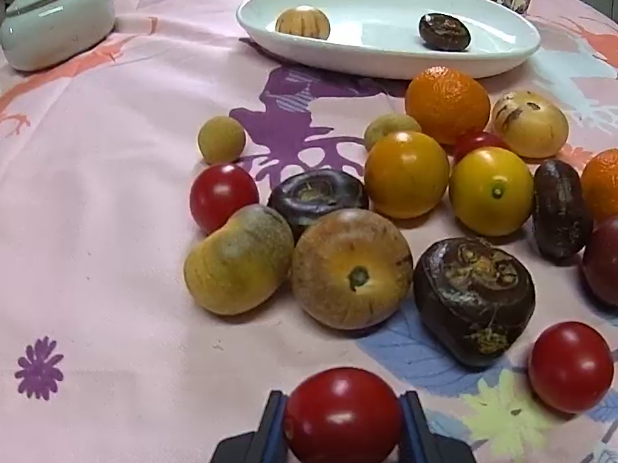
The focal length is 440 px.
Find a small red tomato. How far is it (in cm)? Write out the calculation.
Pixel: (341, 419)
Edge pixels: (285, 421), (403, 421)
Apparent span = 403 − 285 = 118 px
Actual span ≈ 3.0 cm
Distance from the camera = focal length × actual span ÷ apparent span = 440 × 3.0 ÷ 118 = 11.2 cm
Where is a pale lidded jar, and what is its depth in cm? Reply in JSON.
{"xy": [54, 20], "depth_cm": 30.3}
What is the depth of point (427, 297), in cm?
14.2
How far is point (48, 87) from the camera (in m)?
0.29
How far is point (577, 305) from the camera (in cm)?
16.5
